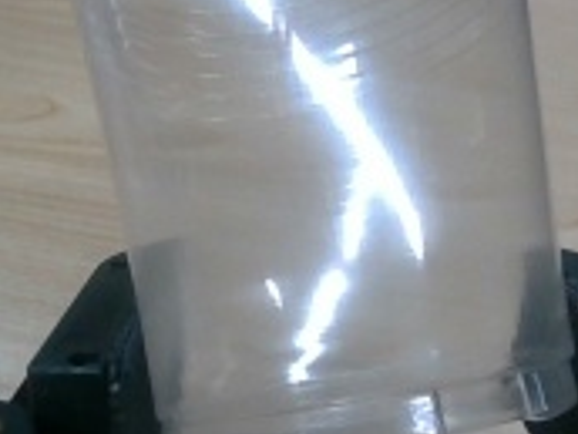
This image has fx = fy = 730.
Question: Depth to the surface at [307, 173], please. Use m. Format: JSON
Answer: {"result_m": 0.076}

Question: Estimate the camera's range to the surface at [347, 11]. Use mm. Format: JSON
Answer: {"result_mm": 74}

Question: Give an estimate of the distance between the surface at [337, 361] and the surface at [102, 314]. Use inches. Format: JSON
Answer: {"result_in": 1.1}

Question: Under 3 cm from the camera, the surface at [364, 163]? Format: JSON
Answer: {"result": false}

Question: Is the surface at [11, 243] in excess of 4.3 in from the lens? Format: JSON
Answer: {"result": true}

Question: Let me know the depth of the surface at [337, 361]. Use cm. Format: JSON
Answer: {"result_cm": 7.5}

